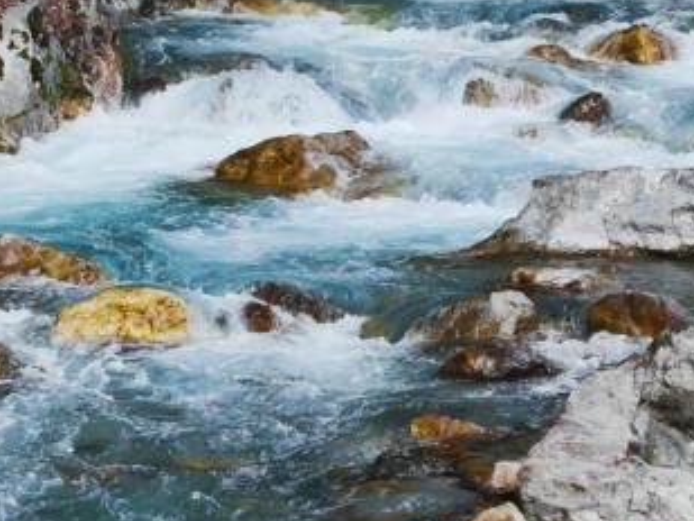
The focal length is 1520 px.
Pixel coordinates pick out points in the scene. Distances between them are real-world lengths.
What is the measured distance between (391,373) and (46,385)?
2231mm

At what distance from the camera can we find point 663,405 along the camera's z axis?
307 inches

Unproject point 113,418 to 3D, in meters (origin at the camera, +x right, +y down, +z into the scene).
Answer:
(-1.41, 0.96, 9.17)

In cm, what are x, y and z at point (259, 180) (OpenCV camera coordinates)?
(-84, -77, 1466)

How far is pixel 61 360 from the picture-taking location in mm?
10067

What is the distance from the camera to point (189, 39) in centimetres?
1867

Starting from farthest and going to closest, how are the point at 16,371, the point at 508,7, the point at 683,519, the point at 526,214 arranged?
1. the point at 508,7
2. the point at 526,214
3. the point at 16,371
4. the point at 683,519

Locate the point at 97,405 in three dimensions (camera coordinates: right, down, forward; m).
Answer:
(-1.54, 0.90, 9.36)

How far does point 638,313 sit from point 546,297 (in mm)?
817

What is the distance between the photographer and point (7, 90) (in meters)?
15.5

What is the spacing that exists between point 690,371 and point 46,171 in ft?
28.3

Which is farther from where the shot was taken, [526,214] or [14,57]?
[14,57]

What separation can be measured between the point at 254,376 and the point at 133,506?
2.00 m

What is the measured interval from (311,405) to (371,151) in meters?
6.07

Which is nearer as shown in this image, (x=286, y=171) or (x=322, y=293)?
(x=322, y=293)

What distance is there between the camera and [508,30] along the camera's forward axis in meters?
19.6

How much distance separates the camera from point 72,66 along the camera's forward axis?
54.9 feet

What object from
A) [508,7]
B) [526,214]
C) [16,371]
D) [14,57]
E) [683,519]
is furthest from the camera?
[508,7]

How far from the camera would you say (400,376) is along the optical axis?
32.4ft

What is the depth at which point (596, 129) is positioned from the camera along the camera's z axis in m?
16.2

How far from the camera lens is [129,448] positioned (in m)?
8.76

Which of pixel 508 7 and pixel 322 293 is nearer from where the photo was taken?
pixel 322 293

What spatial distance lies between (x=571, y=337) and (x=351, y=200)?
4.16 m
